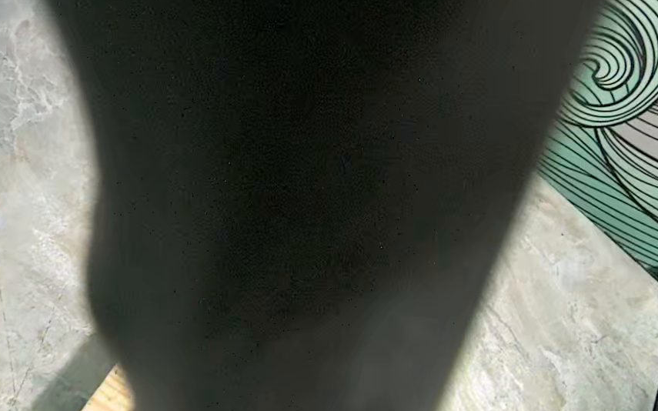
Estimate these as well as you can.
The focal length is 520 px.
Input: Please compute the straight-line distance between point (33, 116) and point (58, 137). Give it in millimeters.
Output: 27 millimetres
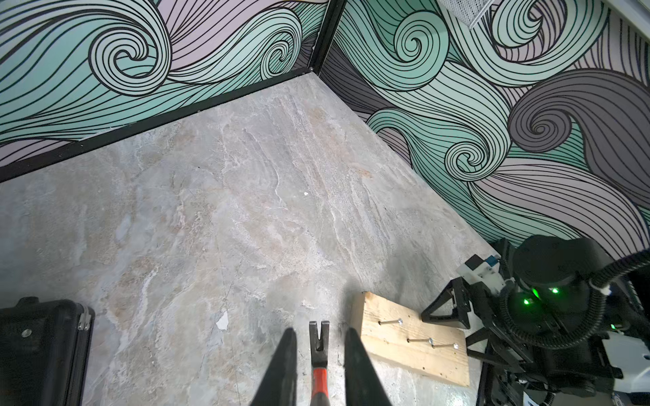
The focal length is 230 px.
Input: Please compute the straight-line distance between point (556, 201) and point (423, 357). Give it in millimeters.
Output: 503 millimetres
